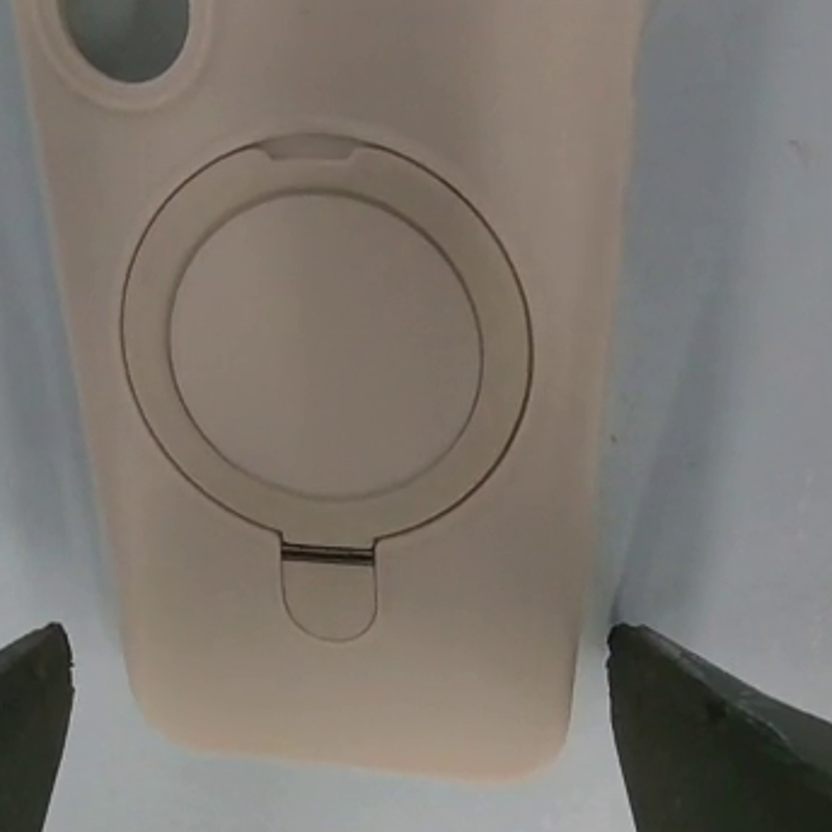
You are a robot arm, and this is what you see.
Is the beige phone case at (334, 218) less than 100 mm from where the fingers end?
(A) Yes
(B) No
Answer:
A
